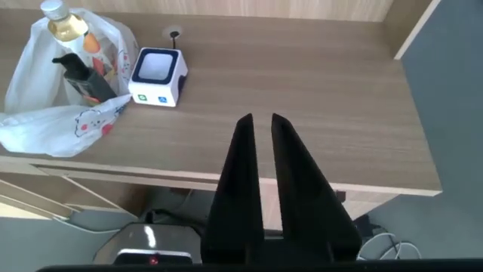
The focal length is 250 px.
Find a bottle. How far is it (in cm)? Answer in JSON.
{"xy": [84, 78], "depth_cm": 46.3}
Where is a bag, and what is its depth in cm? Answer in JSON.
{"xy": [53, 127], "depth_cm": 44.3}
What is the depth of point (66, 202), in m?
1.03
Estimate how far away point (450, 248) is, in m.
1.09
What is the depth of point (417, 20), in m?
0.54
